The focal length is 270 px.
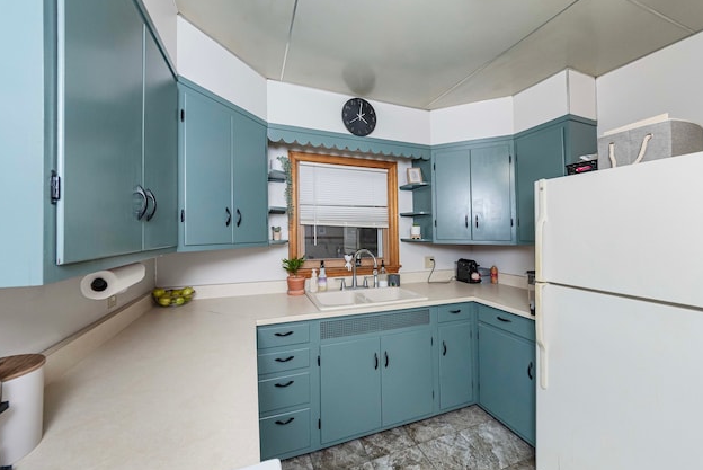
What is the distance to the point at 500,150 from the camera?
2.21m

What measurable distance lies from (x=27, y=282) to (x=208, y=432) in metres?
0.51

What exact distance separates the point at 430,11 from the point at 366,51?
0.43m

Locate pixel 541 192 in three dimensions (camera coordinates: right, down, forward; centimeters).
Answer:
(102, -23, 146)

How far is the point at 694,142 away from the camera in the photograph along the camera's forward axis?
114 cm

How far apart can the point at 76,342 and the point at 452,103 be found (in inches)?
110

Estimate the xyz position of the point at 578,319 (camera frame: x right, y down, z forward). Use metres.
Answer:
(1.07, 0.40, 1.28)

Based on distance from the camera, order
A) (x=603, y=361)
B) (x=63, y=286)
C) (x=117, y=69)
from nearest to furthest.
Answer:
(x=117, y=69) → (x=63, y=286) → (x=603, y=361)

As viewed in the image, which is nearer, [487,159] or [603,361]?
[603,361]

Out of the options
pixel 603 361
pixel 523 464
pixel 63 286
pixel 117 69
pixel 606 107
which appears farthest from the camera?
pixel 606 107

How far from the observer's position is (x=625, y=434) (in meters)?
1.12

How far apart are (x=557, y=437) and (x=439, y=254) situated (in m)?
1.61

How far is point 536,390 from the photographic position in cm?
149

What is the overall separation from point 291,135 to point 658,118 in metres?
1.94

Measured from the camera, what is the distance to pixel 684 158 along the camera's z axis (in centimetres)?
95

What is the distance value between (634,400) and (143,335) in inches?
86.0

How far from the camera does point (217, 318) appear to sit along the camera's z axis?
1564 millimetres

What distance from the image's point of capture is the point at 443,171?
2378 mm

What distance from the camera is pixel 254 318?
1567 millimetres

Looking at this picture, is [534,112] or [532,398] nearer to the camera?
[532,398]

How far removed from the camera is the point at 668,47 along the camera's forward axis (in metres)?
1.64

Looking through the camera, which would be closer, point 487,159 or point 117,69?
point 117,69

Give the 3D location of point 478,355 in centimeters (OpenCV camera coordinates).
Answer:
(99, 94, 209)
